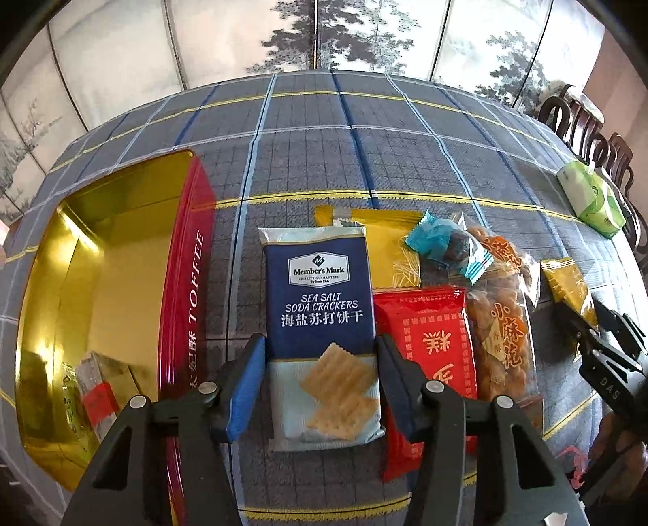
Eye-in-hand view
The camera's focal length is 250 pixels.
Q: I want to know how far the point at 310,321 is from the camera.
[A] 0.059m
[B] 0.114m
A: B
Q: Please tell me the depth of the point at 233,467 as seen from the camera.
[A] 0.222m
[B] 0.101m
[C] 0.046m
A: B
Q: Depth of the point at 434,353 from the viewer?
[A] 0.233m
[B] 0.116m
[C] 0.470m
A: B
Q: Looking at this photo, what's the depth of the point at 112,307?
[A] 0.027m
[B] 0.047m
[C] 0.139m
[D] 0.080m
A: C
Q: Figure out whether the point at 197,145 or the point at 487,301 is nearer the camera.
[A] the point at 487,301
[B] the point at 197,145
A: A
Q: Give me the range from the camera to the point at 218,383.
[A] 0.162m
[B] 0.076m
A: B
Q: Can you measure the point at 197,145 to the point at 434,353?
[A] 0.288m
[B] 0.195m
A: A
